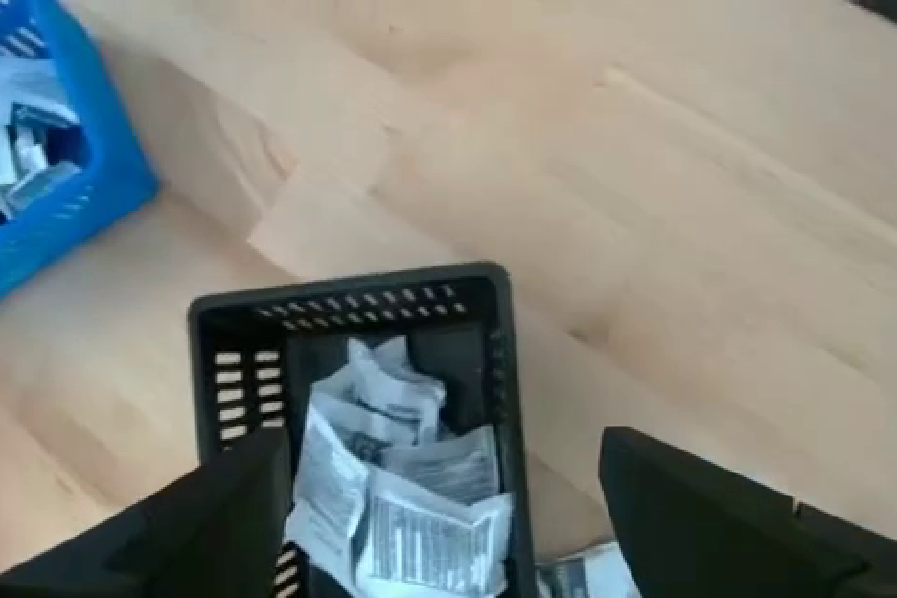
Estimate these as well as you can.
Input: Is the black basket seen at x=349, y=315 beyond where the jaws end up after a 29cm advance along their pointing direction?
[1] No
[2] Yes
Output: 1
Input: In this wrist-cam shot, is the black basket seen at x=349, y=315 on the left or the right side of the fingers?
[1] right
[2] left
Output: 2
